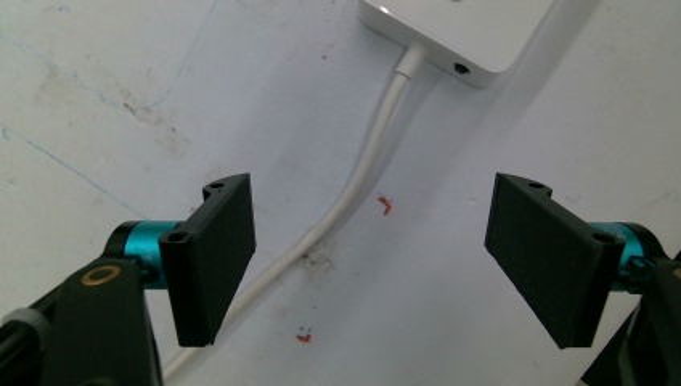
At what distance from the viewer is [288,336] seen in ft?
0.703

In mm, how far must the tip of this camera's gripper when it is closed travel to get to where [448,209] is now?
99

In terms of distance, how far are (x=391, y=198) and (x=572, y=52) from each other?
125 millimetres

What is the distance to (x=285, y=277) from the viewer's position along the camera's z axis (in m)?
0.212

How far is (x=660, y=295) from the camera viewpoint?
0.205ft

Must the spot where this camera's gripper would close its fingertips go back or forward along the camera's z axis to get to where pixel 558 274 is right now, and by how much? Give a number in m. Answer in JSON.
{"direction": "back", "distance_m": 0.033}

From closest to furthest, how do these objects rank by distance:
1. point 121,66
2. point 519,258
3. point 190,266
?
1. point 190,266
2. point 519,258
3. point 121,66

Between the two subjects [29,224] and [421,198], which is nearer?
[421,198]

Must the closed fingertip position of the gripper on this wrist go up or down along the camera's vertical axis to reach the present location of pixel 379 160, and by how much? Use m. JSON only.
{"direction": "up", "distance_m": 0.027}

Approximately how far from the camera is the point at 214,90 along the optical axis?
0.213 m

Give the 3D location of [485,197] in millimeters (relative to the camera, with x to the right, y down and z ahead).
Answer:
(81, 2, 195)

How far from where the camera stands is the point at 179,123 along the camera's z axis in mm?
217

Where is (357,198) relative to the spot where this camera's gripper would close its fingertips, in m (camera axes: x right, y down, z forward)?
(0.000, -0.004, 0.090)

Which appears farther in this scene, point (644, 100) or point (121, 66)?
point (121, 66)

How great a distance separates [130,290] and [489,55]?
170 millimetres

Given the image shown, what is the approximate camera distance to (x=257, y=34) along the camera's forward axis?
20.7 cm

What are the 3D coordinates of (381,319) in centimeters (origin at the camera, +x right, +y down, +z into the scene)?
(2.4, 7.5, 20.6)

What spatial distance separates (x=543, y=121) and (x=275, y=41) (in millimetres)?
159

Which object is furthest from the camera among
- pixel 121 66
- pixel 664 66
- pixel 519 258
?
pixel 121 66

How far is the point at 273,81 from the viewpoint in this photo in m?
0.207

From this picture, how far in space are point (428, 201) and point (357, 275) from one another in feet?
0.196

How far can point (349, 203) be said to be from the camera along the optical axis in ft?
0.661

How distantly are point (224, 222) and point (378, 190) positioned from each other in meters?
0.125

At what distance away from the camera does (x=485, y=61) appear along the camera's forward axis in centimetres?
16.5

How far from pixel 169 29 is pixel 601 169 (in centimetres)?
26.3

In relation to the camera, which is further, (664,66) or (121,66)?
(121,66)

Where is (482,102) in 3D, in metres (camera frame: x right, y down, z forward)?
(0.078, -0.050, 0.192)
